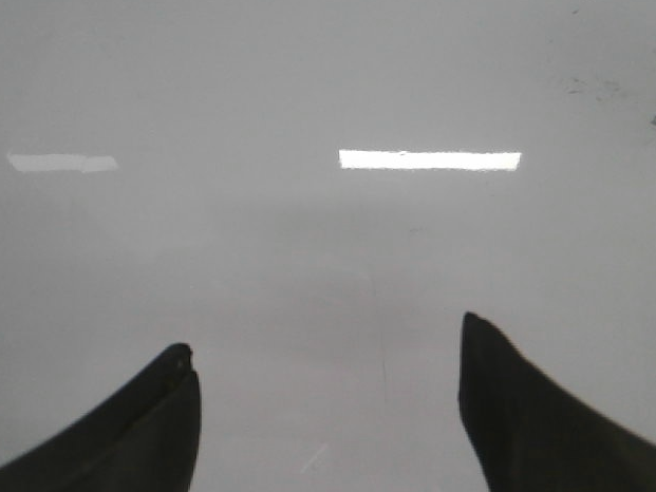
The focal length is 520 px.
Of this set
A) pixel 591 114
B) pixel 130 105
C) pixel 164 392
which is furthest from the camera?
pixel 130 105

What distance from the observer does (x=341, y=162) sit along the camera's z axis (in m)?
0.346

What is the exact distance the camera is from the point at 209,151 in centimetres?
35.6

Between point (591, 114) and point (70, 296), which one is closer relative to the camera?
point (591, 114)

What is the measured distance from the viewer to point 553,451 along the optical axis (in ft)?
0.249

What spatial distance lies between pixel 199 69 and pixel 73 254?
0.161 m

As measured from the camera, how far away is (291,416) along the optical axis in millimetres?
365

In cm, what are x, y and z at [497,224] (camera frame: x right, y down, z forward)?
(10.9, -1.4, 33.7)

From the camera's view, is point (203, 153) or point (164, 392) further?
point (203, 153)

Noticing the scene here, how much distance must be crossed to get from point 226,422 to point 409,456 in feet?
0.422

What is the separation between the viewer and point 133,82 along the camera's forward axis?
1.175 feet

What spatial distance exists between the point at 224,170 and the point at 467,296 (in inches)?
7.22

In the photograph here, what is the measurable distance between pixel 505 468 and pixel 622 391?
0.292m

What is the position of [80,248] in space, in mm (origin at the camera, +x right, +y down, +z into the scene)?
(-178, 2, 376)

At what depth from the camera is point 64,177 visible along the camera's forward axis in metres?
0.373

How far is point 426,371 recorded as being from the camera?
0.349 meters

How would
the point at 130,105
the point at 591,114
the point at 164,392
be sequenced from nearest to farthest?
the point at 164,392, the point at 591,114, the point at 130,105

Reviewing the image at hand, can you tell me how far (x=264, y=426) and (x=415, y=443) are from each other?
4.11 inches

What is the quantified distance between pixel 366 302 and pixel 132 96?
0.215 meters

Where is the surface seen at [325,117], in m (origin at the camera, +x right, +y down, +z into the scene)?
(-0.001, -0.085, 0.344)

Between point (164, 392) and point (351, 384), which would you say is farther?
point (351, 384)

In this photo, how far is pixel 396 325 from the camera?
35.0 centimetres

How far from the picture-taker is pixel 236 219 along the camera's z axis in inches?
14.08
